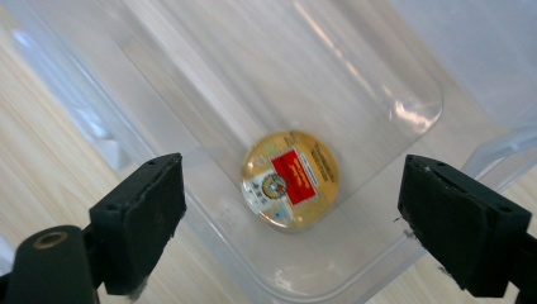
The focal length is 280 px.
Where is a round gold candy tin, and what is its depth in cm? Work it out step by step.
Position in the image: (289, 185)
Edges: (250, 149), (328, 208)
Size in the image = sqrt((328 - 250)**2 + (208 - 149)**2) = 98 px
Physical size ~ 6.8 cm
Distance = focal length * physical size / size in the image = 280 * 6.8 / 98 = 19.4 cm
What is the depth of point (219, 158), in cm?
22.3
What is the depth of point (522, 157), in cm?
21.9
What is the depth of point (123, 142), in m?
0.225
